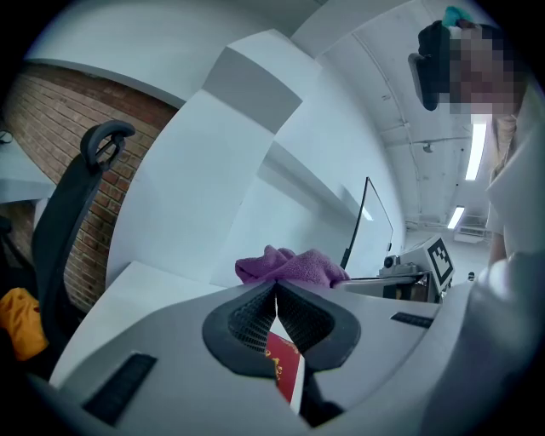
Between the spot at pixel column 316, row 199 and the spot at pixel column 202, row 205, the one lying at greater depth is the spot at pixel column 316, row 199.
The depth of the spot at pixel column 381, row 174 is 1424mm.
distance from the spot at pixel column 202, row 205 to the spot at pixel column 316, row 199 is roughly 791mm
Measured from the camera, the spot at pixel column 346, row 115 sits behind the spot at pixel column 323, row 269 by 818mm.
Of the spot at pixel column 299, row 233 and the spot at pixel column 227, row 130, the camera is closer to the spot at pixel column 227, row 130.
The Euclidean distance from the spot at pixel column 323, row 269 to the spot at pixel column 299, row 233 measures 784mm.
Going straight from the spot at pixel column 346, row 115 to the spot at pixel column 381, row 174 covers 1013mm.
